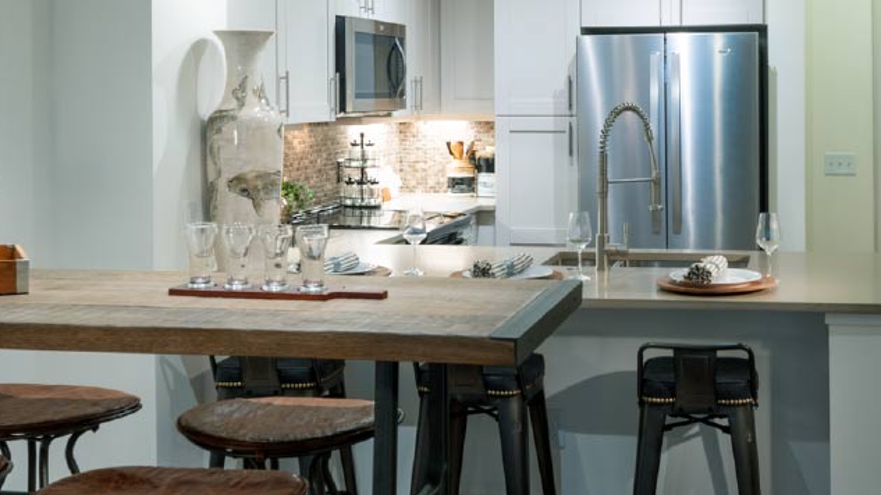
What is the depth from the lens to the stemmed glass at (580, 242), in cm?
381.4
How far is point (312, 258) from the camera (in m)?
2.480
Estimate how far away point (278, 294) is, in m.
2.426
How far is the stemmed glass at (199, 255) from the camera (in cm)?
254.9
